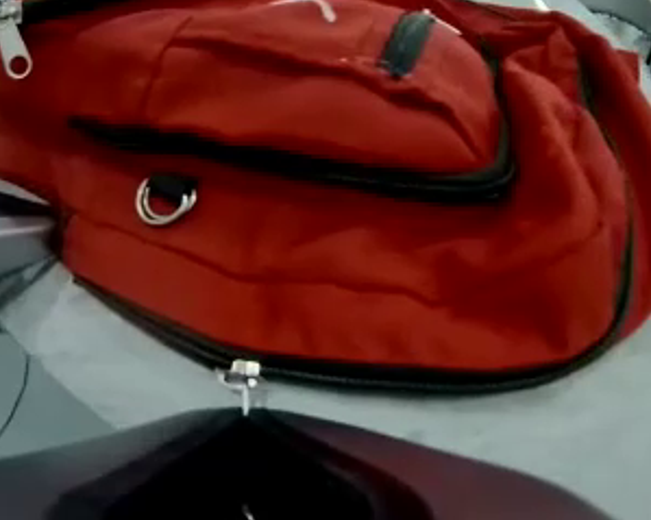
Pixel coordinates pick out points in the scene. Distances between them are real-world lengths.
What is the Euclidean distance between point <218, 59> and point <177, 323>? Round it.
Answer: About 5 inches.
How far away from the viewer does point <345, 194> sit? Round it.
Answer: About 6 inches.
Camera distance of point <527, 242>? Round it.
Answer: About 5 inches.
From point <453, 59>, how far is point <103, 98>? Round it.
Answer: About 7 inches.
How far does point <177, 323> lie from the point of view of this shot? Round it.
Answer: About 5 inches.
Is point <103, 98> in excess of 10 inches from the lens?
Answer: No.
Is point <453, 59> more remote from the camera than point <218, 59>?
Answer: Yes.
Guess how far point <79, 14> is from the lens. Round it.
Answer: About 4 inches.
